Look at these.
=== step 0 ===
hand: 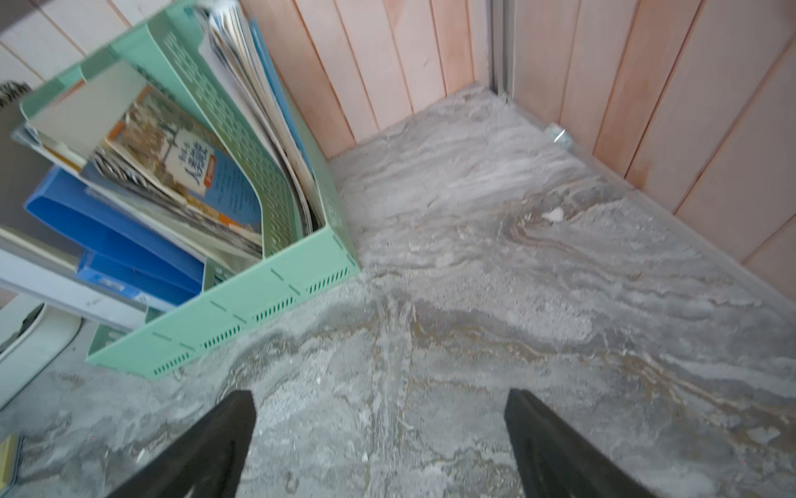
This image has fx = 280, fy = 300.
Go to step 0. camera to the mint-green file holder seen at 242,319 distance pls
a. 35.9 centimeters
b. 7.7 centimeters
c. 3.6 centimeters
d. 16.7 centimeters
a. 35.9 centimeters
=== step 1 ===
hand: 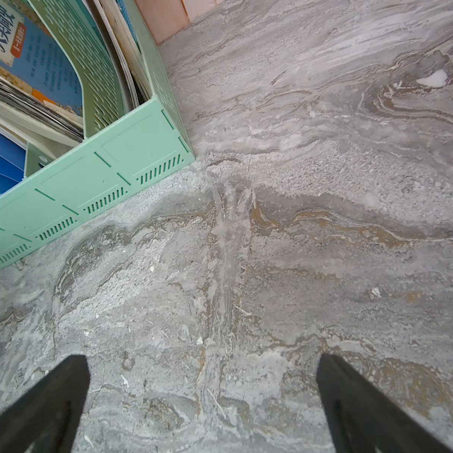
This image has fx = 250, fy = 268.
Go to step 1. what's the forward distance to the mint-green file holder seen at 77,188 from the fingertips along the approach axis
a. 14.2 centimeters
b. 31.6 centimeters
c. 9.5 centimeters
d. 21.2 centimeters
d. 21.2 centimeters
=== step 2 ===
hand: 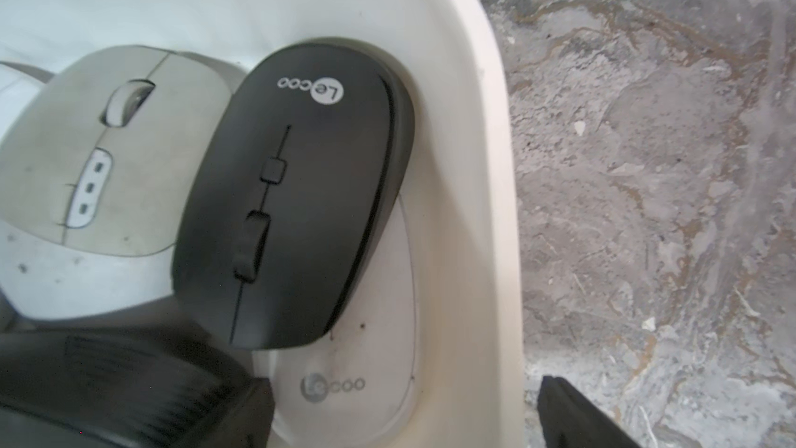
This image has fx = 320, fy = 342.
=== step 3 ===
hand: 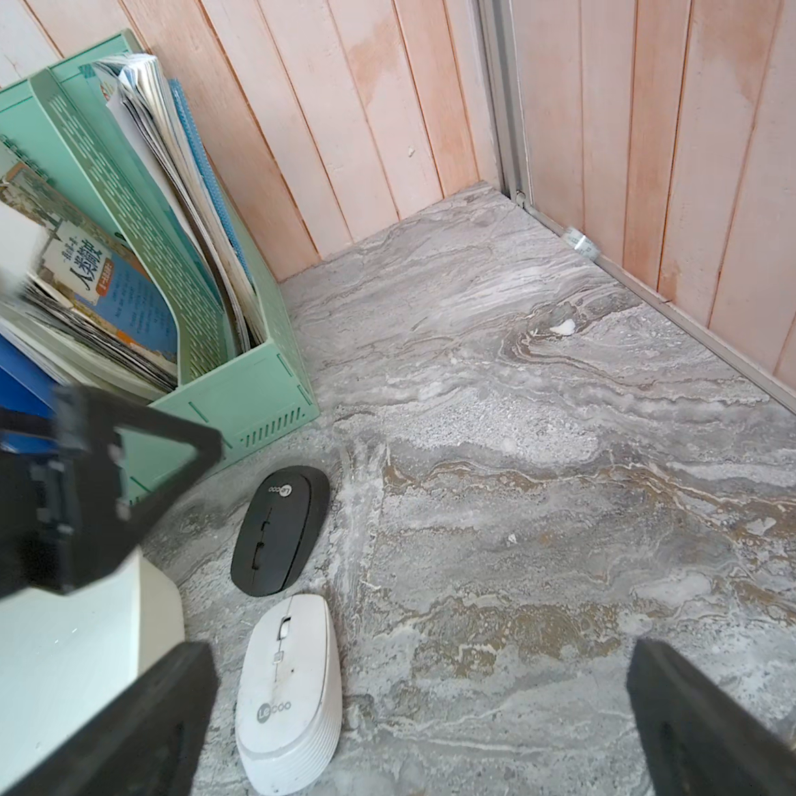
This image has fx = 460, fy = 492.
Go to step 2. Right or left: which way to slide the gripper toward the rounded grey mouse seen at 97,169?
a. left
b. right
a. left
